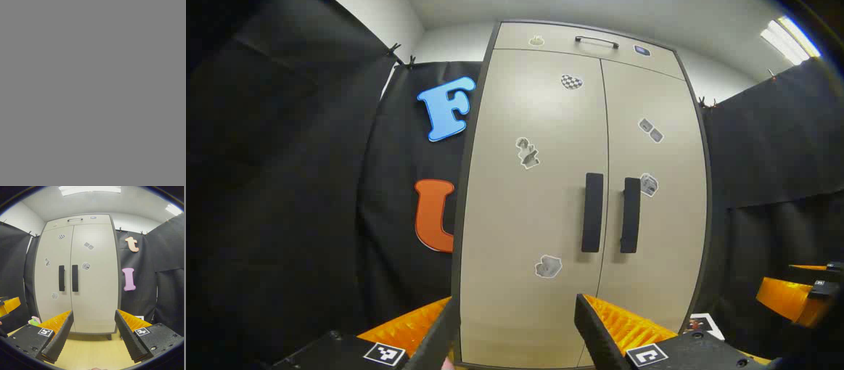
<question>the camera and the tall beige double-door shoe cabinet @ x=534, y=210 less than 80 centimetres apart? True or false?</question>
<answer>true</answer>
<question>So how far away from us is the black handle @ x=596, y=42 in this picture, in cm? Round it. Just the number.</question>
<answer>43</answer>
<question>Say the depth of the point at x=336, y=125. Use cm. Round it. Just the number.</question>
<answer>57</answer>
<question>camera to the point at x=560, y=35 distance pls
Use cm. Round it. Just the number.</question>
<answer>44</answer>
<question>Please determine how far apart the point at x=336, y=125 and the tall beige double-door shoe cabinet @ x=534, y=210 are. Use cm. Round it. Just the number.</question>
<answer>70</answer>
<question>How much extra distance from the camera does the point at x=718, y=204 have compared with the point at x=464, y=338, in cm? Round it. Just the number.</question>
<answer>35</answer>
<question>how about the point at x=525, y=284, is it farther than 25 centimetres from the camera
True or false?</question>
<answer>true</answer>
